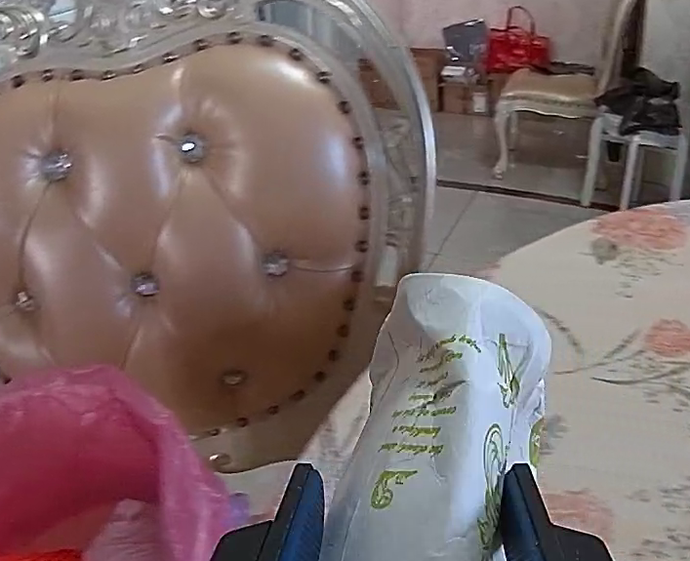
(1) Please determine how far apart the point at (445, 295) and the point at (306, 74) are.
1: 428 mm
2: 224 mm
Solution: 1
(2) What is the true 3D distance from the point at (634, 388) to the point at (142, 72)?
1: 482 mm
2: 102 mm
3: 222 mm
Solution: 1
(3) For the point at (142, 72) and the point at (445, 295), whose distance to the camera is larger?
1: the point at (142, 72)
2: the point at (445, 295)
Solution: 1
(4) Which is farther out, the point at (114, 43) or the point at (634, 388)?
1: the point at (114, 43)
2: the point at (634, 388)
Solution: 1
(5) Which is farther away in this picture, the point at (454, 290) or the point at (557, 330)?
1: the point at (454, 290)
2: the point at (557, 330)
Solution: 2
